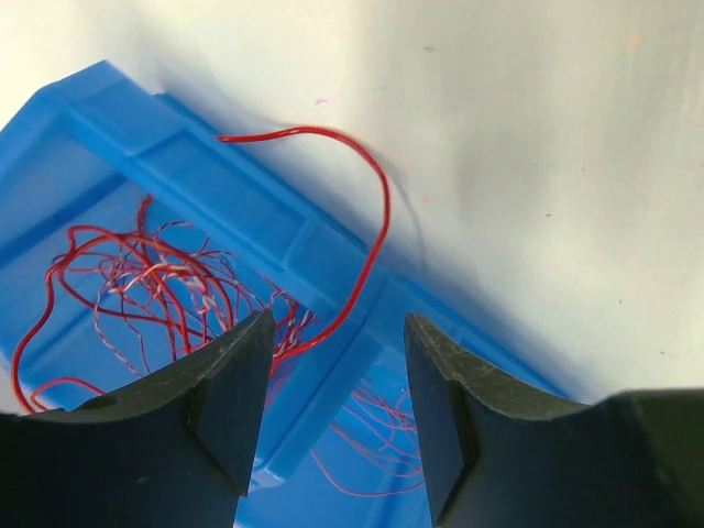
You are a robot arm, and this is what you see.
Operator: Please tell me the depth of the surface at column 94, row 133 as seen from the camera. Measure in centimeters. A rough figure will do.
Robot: 16
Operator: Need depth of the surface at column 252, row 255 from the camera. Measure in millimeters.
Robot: 174
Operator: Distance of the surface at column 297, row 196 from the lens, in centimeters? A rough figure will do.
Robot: 21
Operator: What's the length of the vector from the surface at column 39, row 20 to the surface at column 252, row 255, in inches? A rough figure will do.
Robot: 7
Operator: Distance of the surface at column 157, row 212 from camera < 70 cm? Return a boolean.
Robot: true
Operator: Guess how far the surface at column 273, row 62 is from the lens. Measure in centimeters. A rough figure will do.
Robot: 17
